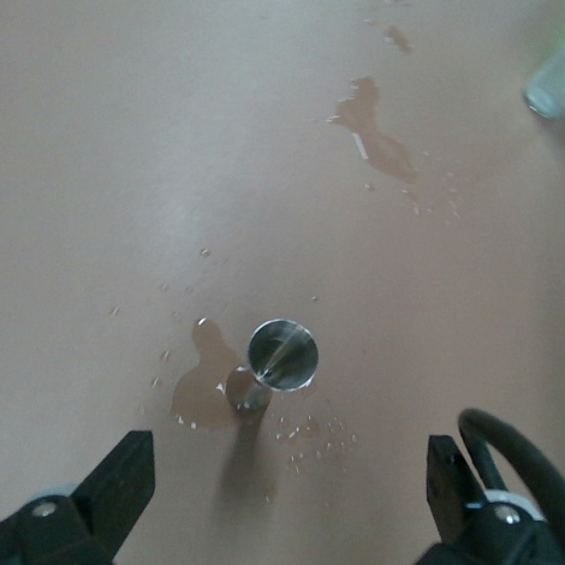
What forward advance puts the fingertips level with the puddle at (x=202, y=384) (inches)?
8.9 inches
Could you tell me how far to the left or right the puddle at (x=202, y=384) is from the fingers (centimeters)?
8.9 centimeters to the left
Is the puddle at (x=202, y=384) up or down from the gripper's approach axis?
down
